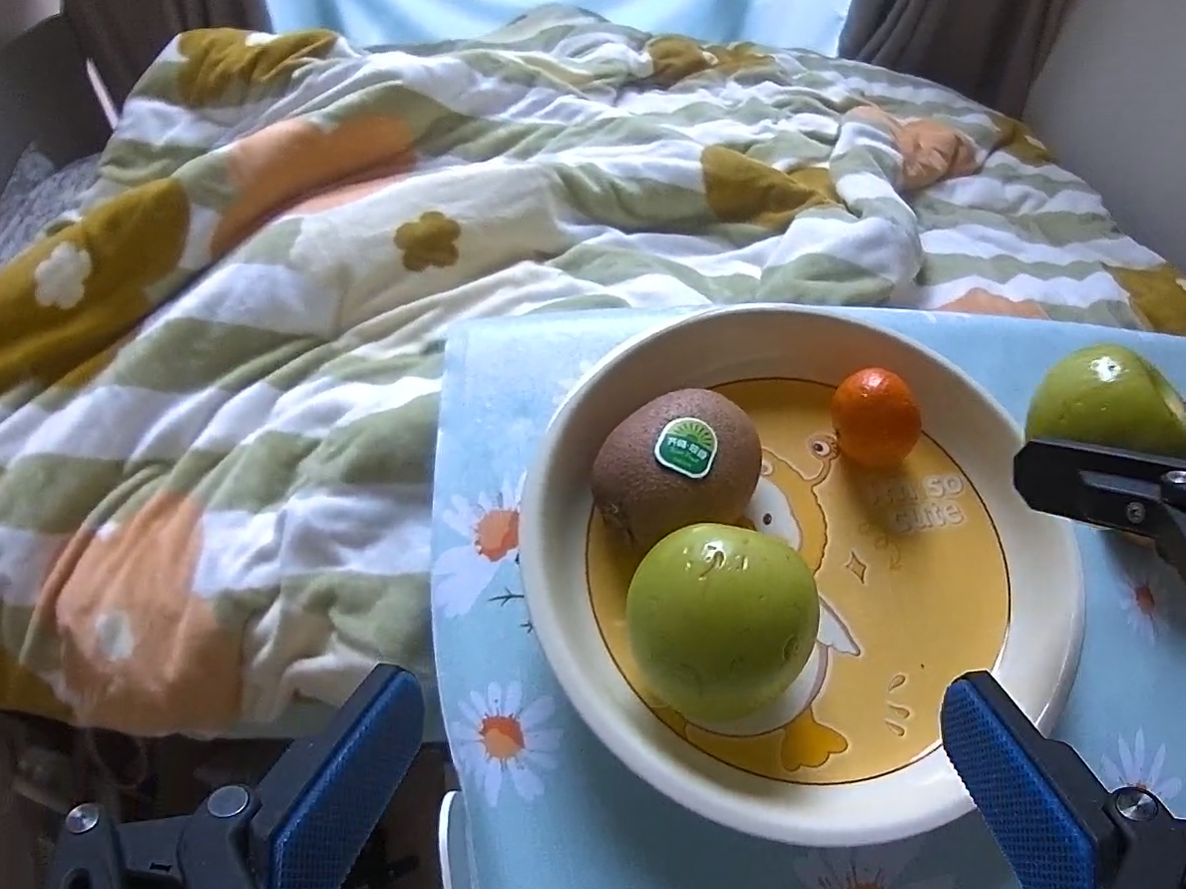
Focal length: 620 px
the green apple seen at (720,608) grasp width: 5.1 centimeters
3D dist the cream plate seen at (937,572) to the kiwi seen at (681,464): 10.8 centimeters
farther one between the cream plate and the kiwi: The cream plate
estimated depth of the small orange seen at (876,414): 21.6 centimeters
